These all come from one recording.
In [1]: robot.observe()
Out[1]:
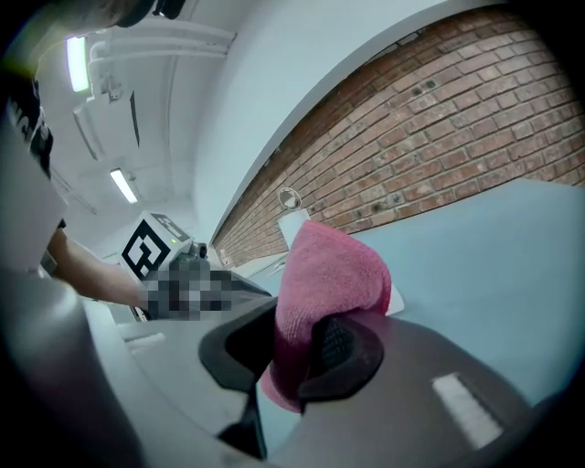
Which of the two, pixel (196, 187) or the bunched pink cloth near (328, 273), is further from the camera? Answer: pixel (196, 187)
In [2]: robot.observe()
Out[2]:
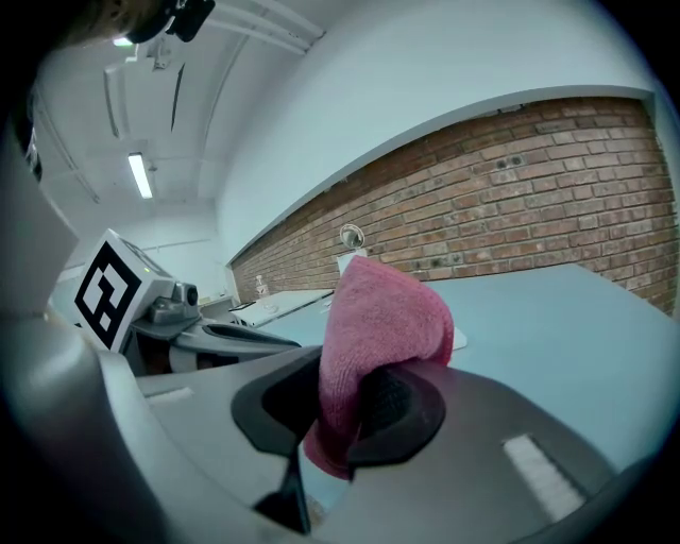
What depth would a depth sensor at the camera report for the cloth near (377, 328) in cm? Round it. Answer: 8 centimeters
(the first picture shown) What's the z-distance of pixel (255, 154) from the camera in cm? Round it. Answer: 81 centimeters
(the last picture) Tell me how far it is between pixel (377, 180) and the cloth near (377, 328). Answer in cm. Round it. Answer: 87 centimeters
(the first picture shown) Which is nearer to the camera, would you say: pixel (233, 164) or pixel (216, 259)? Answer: pixel (233, 164)
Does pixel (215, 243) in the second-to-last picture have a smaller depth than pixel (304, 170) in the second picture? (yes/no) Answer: no
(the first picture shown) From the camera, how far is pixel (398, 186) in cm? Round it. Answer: 46 centimeters
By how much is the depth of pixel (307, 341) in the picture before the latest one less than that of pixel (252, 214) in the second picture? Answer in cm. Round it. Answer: 152 centimeters
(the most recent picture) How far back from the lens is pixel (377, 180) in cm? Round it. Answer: 78 centimeters
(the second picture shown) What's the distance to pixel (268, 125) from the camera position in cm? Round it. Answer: 114 centimeters
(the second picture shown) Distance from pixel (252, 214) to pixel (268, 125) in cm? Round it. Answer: 92 centimeters
